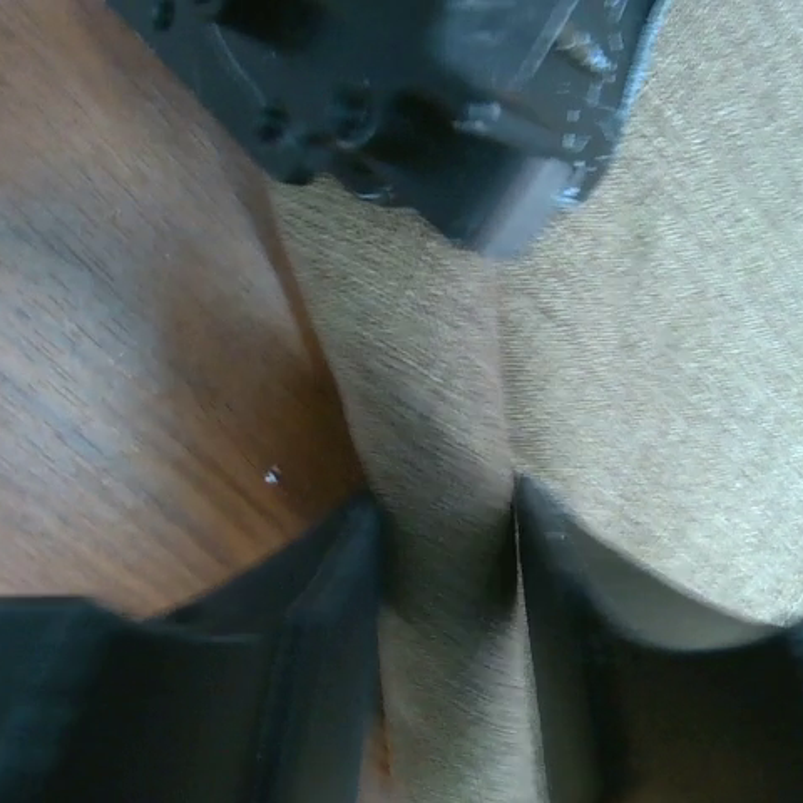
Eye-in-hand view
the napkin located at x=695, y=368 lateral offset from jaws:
6 centimetres right.
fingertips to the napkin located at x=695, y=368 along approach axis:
4 centimetres.
